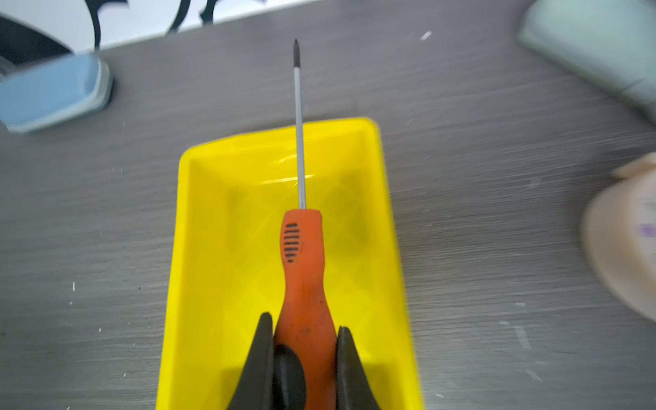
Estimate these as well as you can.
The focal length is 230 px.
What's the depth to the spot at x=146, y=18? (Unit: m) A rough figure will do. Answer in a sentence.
The camera is separated from the spot at x=146, y=18 by 0.38 m.

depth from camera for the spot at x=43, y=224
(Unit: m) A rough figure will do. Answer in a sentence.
The distance between the lens and the spot at x=43, y=224 is 0.31 m.

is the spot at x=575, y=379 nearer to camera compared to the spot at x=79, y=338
Yep

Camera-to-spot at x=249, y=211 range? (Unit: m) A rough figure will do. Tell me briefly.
The spot at x=249, y=211 is at a depth of 0.25 m.

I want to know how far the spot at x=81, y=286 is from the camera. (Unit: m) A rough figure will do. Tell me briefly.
The spot at x=81, y=286 is at a depth of 0.27 m.

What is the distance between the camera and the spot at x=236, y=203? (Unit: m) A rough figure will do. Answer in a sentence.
The range from the camera to the spot at x=236, y=203 is 0.26 m.

